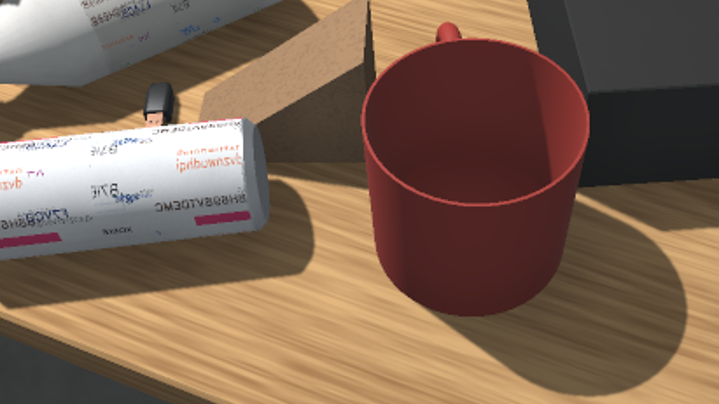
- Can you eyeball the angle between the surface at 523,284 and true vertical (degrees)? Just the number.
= 0
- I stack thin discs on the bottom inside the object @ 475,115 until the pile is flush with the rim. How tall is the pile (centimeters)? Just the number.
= 8
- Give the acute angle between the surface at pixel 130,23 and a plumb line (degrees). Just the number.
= 19
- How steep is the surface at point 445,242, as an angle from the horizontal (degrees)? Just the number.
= 90
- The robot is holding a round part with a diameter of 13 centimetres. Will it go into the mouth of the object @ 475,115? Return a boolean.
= false
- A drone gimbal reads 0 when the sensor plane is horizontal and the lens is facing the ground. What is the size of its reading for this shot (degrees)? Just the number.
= 37
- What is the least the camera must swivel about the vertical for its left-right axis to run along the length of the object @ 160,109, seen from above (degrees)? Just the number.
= 88
